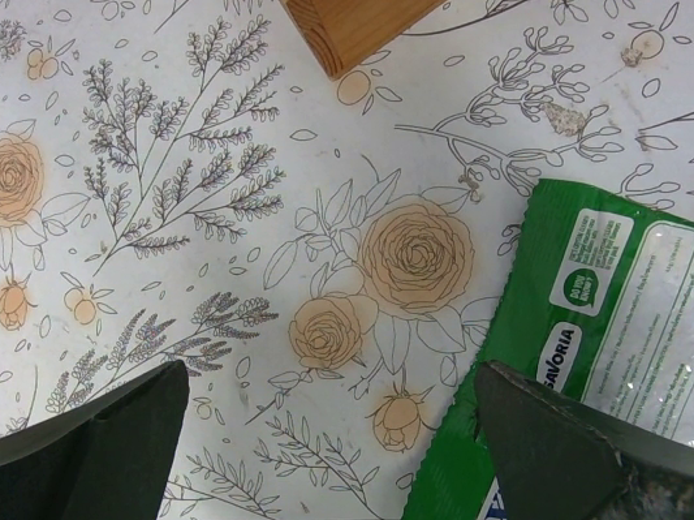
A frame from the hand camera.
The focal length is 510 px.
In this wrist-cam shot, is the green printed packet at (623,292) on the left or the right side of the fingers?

Right.

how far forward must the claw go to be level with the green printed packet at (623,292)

10 millimetres.

